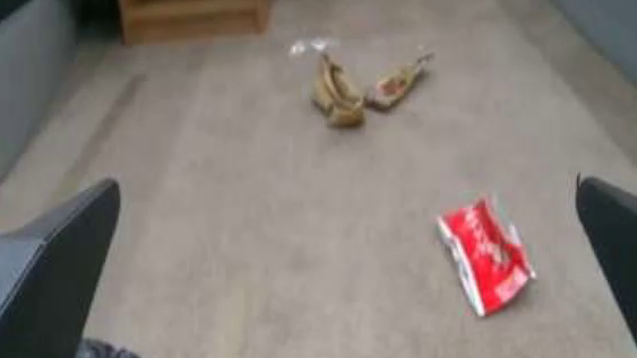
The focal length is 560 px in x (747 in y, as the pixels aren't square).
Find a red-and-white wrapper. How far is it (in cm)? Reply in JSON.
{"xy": [485, 246], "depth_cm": 73.4}
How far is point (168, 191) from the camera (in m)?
0.958
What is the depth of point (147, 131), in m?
1.147
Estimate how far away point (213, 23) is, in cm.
157.0
